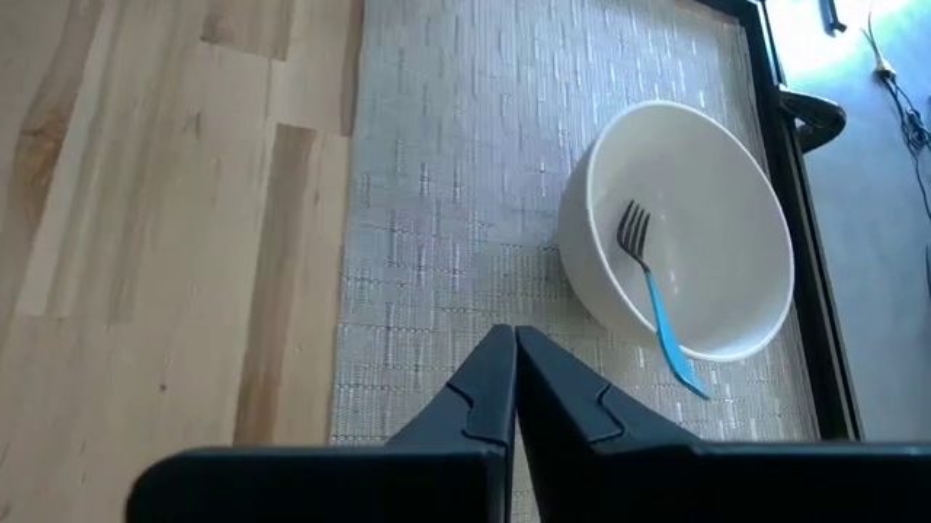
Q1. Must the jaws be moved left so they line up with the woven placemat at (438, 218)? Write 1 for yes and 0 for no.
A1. 1

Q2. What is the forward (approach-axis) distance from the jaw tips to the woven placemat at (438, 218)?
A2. 0.177m

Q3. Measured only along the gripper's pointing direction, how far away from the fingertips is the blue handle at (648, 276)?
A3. 0.160m

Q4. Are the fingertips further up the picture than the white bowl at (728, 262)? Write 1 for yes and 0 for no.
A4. 0

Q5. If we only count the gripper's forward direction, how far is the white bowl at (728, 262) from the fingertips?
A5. 0.191m

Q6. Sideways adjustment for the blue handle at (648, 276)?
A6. right by 0.091m

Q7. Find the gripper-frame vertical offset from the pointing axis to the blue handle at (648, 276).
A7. down by 0.048m

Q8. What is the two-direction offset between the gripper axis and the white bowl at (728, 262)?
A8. right by 0.154m and down by 0.051m

